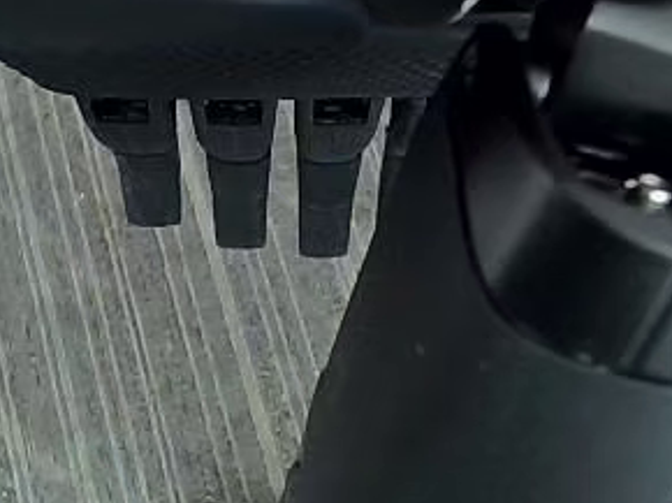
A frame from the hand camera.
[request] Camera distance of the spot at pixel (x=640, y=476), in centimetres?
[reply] Around 6.7 centimetres.
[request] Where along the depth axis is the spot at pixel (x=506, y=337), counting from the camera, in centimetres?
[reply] Around 6.2 centimetres.
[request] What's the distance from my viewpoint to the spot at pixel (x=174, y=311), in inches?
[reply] Around 23.3 inches.
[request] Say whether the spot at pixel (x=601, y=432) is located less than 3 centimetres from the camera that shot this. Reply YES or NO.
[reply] NO.
